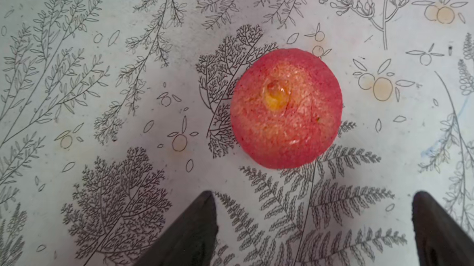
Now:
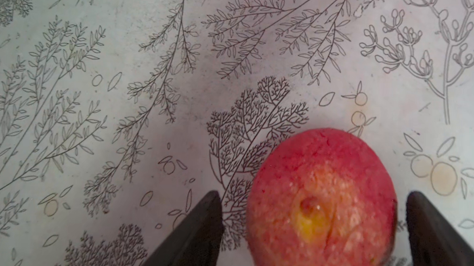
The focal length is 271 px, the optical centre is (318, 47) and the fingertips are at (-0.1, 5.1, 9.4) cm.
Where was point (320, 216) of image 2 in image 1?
[281, 93]
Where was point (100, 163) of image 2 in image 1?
[106, 103]
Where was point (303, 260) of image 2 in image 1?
[270, 120]
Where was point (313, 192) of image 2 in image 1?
[276, 77]
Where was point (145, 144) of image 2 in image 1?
[144, 85]
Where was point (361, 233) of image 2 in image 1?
[310, 100]
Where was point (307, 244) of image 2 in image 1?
[272, 111]
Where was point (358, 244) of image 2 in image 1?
[308, 107]
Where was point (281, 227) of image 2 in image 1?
[254, 103]
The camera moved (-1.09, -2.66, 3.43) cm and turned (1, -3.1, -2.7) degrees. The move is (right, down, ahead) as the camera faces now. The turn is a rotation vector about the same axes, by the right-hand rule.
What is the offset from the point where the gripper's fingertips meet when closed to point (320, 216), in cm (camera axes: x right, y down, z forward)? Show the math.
Same point in image 1: (281, 93)
Lens distortion: small
Corrected for the turn = (281, 93) rotated by (-1, 3.1, 2.7) degrees = (294, 96)
Disparity in y = 96 - 216 = -120 px
Pixels from centre = 96 - 47 = 49 px
Depth = (focal length * move down - pixels from centre * move ahead) / disparity = (271 * (-2.66) - 49 * 3.43) / (-120) = (-720.86 - 168.07) / (-120) = -888.93 / (-120) = 7.4 cm
Right of the camera ≈ 0.1 cm
Down from the camera ≈ 4.3 cm
Offset = (right, down, depth) - fingertips = (0.1, 4.3, 7.4) - (-0.1, 5.1, 9.4) = (0.2, -0.8, -2.0) cm
Would closing now pinch that exact spot? maybe
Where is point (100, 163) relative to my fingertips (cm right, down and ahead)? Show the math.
Same point in image 1: (106, 103)
Lens distortion: small
Corrected for the turn = (106, 103) rotated by (-1, 3.1, 2.7) degrees = (126, 96)
Disparity in y = 96 - 163 = -67 px
Pixels from centre = 96 - 47 = 49 px
Depth = (focal length * move down - pixels from centre * move ahead) / disparity = (271 * (-2.66) - 49 * 3.43) / (-67) = (-720.86 - 168.07) / (-67) = -888.93 / (-67) = 13.3 cm
Right of the camera ≈ -10.7 cm
Down from the camera ≈ 5.3 cm
Offset = (right, down, depth) - fingertips = (-10.7, 5.3, 13.3) - (-0.1, 5.1, 9.4) = (-10.6, 0.2, 3.9) cm
Would closing now pinch that exact spot? no
